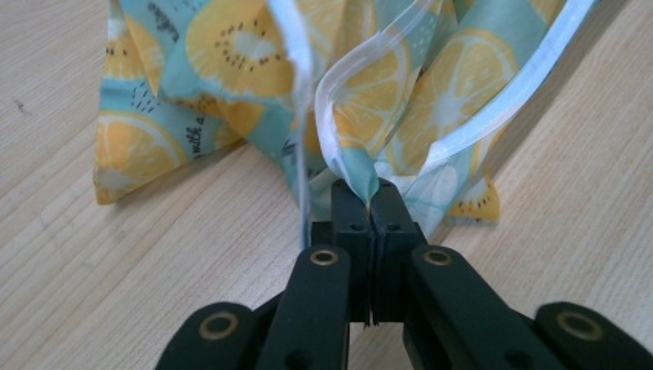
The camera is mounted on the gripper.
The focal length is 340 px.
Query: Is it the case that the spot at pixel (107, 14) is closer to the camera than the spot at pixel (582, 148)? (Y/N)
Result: N
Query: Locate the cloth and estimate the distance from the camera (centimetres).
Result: (370, 85), 10.4 cm
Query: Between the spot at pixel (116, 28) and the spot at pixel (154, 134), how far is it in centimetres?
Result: The spot at pixel (116, 28) lies at a distance from the spot at pixel (154, 134) of about 3.7 cm.
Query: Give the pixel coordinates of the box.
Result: I can't see the box here.
